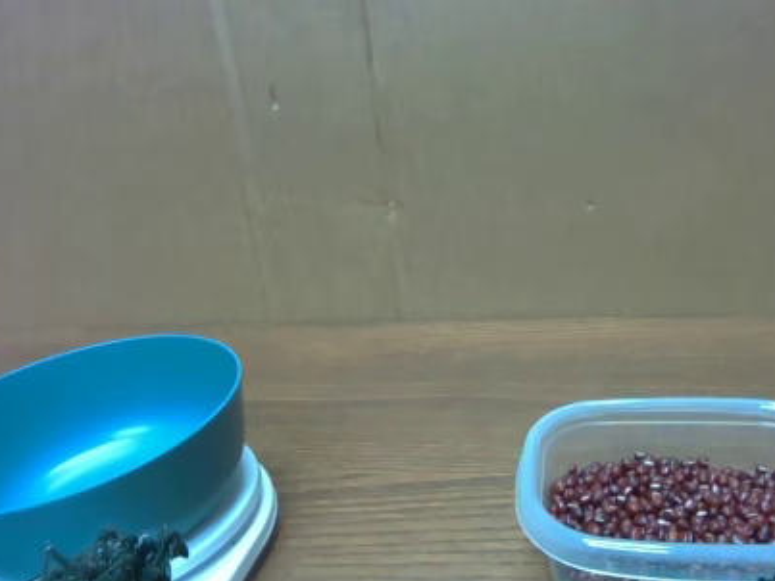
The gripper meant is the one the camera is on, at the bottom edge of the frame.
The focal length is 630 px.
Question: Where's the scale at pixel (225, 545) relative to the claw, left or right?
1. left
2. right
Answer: 1.

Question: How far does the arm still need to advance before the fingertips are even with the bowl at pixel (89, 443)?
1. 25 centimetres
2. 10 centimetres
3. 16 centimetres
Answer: 1.

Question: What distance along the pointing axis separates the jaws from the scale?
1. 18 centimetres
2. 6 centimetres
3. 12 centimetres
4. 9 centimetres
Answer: 1.

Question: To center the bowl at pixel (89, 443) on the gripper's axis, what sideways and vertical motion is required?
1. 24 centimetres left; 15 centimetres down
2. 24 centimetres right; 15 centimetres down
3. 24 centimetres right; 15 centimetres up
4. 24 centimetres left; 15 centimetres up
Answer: 1.

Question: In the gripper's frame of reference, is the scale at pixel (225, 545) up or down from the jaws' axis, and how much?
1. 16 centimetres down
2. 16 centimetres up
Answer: 1.

